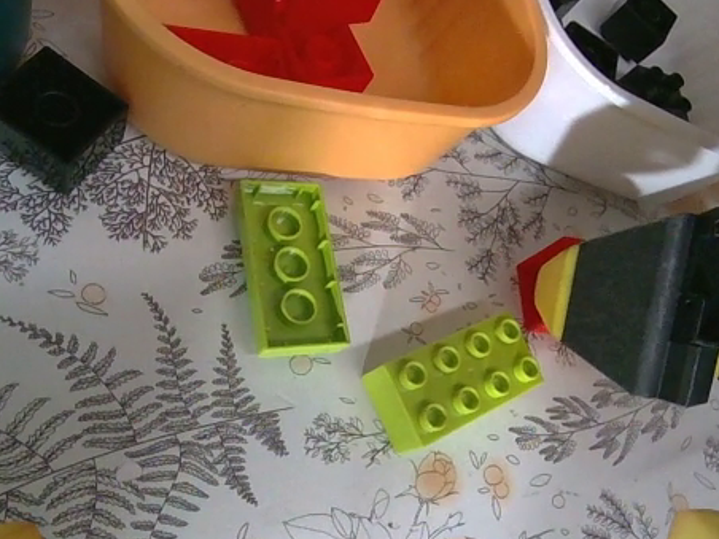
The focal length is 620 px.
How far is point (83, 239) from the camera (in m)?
0.205
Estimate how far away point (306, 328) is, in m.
0.218
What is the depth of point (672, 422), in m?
0.288
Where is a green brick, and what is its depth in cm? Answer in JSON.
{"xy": [449, 383], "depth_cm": 22.2}
